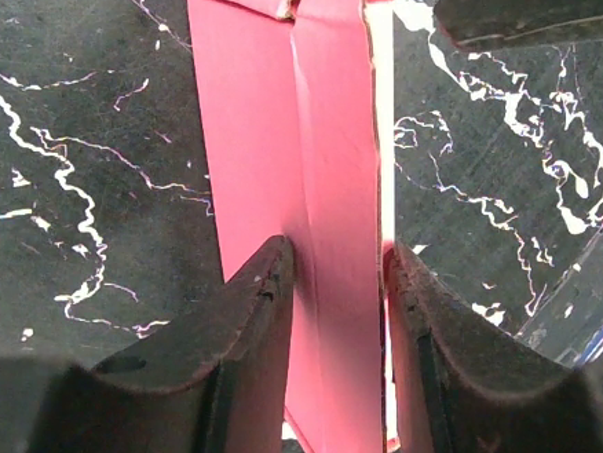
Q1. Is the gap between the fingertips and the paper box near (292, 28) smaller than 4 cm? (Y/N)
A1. N

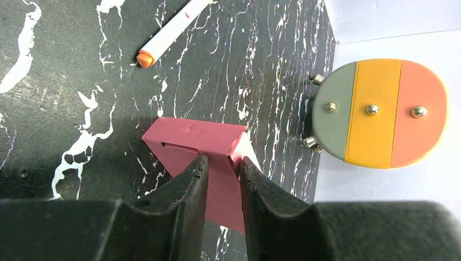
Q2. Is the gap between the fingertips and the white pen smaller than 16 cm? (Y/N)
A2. Y

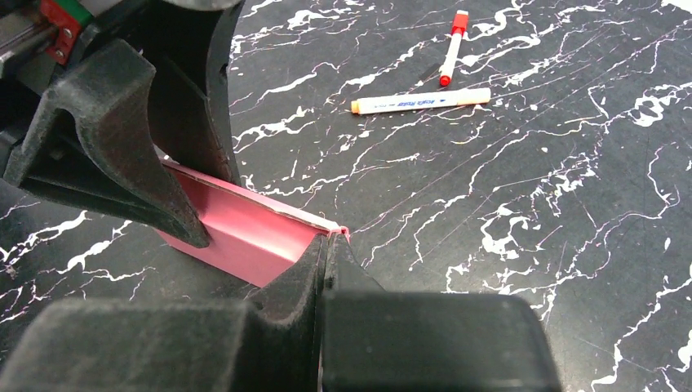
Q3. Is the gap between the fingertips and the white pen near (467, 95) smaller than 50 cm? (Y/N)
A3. Y

